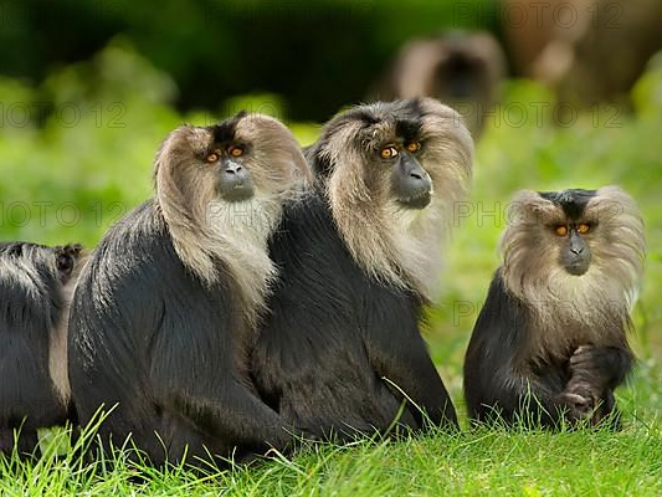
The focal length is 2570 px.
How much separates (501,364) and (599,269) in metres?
0.61

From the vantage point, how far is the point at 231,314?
8398 millimetres

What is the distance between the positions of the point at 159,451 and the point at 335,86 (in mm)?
26937

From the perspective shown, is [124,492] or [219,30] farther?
[219,30]

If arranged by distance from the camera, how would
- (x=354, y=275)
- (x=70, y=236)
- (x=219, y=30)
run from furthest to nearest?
1. (x=219, y=30)
2. (x=70, y=236)
3. (x=354, y=275)

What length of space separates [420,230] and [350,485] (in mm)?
2049

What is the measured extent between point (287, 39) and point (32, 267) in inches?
1051

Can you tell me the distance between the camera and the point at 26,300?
8655mm

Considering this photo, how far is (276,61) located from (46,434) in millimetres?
24771

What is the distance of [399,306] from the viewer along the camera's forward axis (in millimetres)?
8891

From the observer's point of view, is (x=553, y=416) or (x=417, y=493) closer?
(x=417, y=493)

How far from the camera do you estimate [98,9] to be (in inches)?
1269

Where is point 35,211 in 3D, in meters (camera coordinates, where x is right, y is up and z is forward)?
(-2.09, 0.26, 18.14)

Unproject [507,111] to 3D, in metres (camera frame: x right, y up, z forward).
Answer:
(1.94, 1.51, 28.27)

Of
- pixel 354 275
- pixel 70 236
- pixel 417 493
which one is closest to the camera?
pixel 417 493

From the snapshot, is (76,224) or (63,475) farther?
(76,224)

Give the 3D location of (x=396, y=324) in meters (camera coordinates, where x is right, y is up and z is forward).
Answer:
(0.23, -0.26, 8.88)

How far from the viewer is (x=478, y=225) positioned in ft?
58.3

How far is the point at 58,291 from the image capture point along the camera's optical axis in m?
8.93

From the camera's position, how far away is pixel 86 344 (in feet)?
27.3

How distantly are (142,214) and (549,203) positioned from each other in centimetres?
167

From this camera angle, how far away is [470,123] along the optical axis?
26.6m

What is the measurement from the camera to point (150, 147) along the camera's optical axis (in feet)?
75.3
